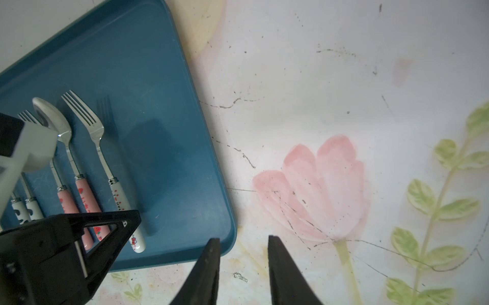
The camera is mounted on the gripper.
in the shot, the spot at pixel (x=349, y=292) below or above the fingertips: Below.
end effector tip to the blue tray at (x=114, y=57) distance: 22.2 cm.
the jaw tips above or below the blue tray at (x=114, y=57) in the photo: Below.
